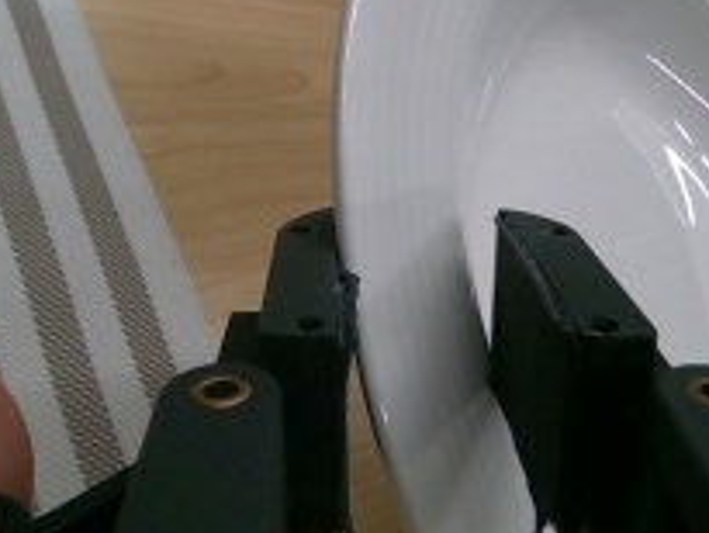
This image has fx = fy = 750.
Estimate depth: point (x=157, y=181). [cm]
approx. 24.9 cm
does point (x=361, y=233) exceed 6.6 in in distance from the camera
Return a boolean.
false
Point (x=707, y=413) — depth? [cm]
approx. 6.8 cm
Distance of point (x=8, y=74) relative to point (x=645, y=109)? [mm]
approx. 195 mm
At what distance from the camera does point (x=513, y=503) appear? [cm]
approx. 10.5 cm
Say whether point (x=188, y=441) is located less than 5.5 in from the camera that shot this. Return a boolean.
true
